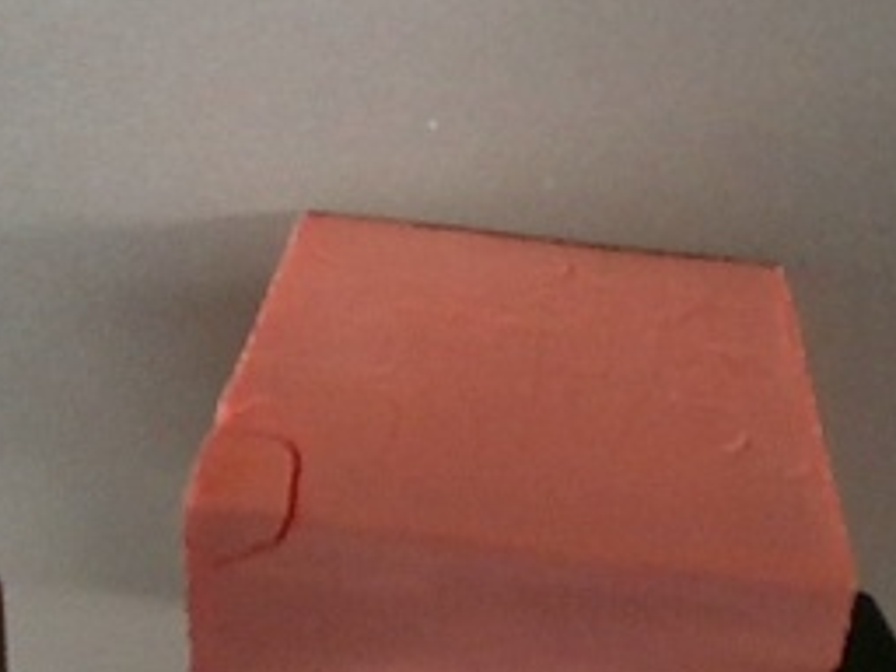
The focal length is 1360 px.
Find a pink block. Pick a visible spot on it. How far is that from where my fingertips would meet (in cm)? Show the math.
Where the fingertips would meet: pixel (405, 660), depth ≈ 16.4 cm
Pink block: pixel (523, 561), depth ≈ 12.3 cm
Ahead = object depth - fingertip depth = 12.3 - 16.4 = -4.1 cm
Right of the fingertips ≈ 1.3 cm
Down from the fingertips ≈ -2.5 cm
Straight-line distance = sqrt(ahead^2 + right^2 + down^2) = sqrt((-4.1)^2 + 1.3^2 + (-2.5)^2) = 5.0 cm
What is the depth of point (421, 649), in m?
0.127
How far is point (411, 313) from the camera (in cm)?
15.5
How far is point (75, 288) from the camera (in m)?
0.183
